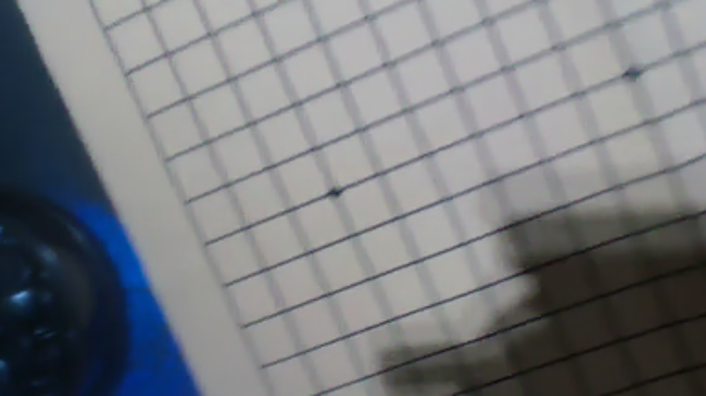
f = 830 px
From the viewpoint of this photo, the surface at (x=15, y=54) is 40.2 cm away.
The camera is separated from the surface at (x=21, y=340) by 37.3 cm.
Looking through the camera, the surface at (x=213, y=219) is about 40.2 cm away.
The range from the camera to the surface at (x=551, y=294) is 38.8 cm.
